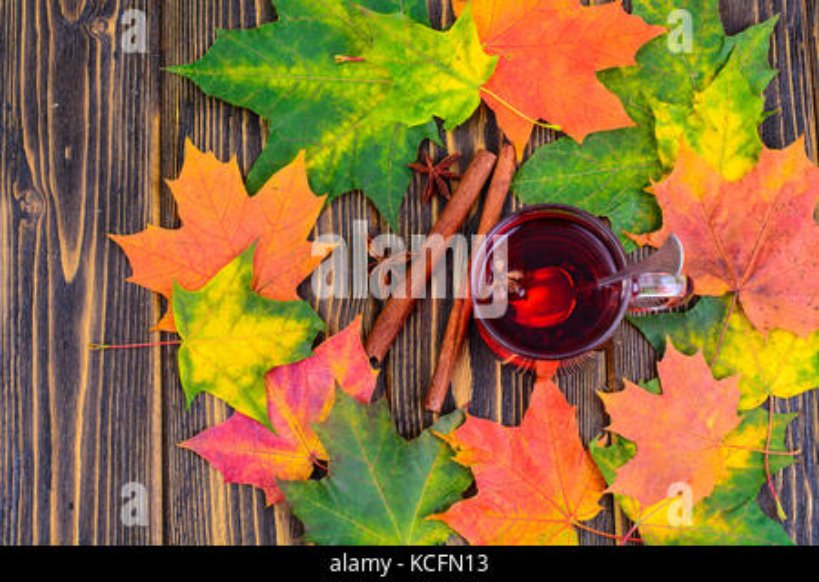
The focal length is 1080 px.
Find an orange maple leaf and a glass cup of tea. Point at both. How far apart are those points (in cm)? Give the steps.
Orange maple leaf: at (228, 230), depth ≈ 57.9 cm
Glass cup of tea: at (557, 286), depth ≈ 56.4 cm
Offset in the image plane ≈ 17.6 cm
Depth offset = 57.9 - 56.4 = 1.5 cm
Straight-line distance = √(offset in the image plane² + depth offset²) = √(17.6² + 1.5²) = 17.7 cm
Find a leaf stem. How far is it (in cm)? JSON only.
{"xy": [767, 462], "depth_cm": 58.1}
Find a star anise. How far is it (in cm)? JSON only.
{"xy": [437, 175], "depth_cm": 58.9}
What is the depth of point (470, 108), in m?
0.578
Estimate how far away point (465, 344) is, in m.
0.592
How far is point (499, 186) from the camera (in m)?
0.588
